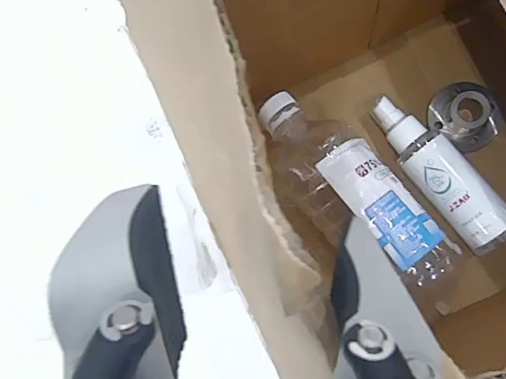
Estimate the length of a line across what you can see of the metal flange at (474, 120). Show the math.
True size ≈ 5.8 cm
Opposite edges: (437, 92), (496, 137)
Apparent size = √((496 - 437)² + (137 - 92)²) = 74 px
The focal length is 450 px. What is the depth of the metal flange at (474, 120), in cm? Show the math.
Distance from the camera = focal length · true size / apparent size = 450 · 5.8 / 74 = 35.3 cm
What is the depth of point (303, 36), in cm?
30.7
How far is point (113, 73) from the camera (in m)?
0.401
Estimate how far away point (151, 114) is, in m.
0.393
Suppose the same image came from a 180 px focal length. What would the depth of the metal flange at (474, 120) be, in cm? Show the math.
Distance from the camera = focal length · true size / apparent size = 180 · 5.8 / 74 = 14.1 cm
